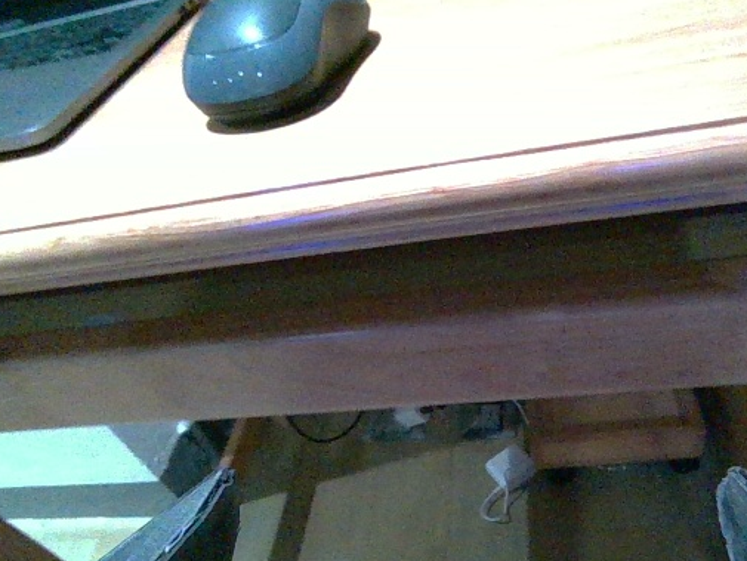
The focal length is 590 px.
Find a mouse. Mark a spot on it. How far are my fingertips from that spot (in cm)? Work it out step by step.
Where the fingertips would meet: pixel (472, 491), depth ≈ 10.0 cm
Mouse: pixel (264, 55), depth ≈ 20.9 cm
Forward = object depth - fingertip depth = 20.9 - 10.0 = 10.9 cm
Right of the fingertips ≈ -6.6 cm
Down from the fingertips ≈ -13.1 cm
Straight-line distance = √(forward² + right² + down²) = √(10.9² + (-6.6)² + (-13.1)²) = 18.3 cm
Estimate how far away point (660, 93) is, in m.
0.169
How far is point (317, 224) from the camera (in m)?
0.170
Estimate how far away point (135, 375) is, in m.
0.221
